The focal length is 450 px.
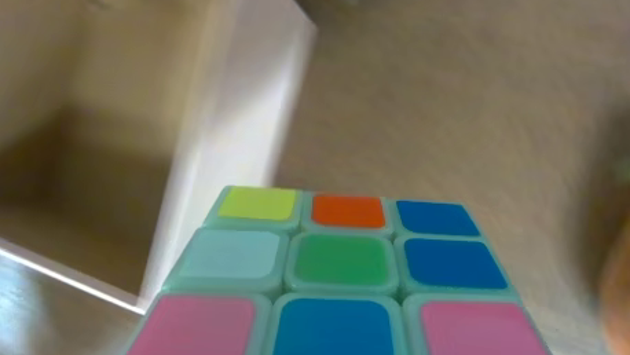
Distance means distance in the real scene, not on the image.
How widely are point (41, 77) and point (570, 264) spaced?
1.248 feet

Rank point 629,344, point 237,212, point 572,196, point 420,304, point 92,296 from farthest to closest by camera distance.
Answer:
1. point 92,296
2. point 572,196
3. point 629,344
4. point 237,212
5. point 420,304

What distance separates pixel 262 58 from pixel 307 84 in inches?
2.34

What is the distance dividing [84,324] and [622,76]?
415 mm

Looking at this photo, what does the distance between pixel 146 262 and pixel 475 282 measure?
0.844 feet

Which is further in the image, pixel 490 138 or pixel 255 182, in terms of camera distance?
pixel 255 182

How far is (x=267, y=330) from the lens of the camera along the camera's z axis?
6.6 centimetres

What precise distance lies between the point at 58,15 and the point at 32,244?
0.174m

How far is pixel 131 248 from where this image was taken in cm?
31.1

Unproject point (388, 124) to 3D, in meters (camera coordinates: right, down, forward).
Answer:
(0.048, -0.035, 0.292)

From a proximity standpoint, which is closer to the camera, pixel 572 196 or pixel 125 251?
pixel 572 196

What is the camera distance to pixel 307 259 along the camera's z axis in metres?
0.081

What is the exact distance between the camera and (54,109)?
348 millimetres

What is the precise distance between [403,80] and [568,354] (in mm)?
192

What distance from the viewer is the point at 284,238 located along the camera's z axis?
87 mm

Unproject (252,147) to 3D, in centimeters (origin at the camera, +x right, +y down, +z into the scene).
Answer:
(-3.8, -1.8, 27.5)

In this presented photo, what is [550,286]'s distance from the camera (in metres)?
0.260

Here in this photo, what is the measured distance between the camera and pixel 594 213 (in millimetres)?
255

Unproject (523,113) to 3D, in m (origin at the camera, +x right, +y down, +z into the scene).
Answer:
(0.127, -0.039, 0.269)

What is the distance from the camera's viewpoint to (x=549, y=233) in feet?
0.858

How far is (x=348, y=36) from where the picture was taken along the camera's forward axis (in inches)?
11.90

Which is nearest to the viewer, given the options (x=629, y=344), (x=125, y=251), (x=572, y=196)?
(x=629, y=344)

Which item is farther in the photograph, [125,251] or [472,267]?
[125,251]
